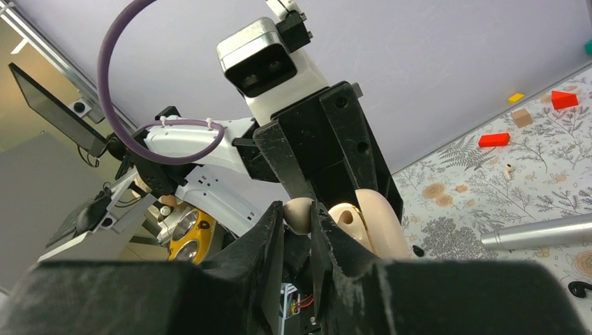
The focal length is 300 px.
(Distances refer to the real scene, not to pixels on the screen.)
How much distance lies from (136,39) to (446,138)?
79.3 cm

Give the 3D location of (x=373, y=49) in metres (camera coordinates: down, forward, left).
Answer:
(-0.276, 0.685, -0.169)

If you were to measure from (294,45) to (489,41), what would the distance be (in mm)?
671

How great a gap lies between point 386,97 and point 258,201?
18.04 inches

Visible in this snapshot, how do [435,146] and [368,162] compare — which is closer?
[368,162]

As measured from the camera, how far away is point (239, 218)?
52.3cm

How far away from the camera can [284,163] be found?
0.205 metres

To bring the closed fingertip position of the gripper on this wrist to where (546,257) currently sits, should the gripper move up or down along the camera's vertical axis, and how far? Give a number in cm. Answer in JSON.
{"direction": "down", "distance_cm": 9.6}

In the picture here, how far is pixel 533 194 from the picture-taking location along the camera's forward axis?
0.473 metres

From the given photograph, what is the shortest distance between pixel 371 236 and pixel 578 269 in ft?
1.266

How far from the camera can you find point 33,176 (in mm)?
1455

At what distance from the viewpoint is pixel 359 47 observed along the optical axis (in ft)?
2.238

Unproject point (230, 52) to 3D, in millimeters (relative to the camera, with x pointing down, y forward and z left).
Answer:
(-73, 186, 42)

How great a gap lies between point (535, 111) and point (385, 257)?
0.661 meters

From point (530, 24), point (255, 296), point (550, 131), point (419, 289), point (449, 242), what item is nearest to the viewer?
point (419, 289)

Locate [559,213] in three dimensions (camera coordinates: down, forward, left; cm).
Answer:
(6.2, 42.7, -37.3)

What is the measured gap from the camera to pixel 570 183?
0.449 meters

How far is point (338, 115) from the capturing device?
194 millimetres

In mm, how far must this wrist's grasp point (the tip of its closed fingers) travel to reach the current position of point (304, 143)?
78

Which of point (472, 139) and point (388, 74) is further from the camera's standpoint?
point (388, 74)

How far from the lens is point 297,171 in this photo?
0.203m

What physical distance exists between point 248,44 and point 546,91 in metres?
0.724

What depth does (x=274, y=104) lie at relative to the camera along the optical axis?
218 mm

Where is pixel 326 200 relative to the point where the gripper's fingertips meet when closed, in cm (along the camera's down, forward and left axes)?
(0.5, 8.4, -2.2)

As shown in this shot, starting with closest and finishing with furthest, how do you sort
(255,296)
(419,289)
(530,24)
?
(419,289) → (255,296) → (530,24)

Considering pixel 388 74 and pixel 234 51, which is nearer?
pixel 234 51

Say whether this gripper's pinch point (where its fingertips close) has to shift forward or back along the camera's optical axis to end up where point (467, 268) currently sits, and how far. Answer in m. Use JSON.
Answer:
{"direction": "back", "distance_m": 0.117}
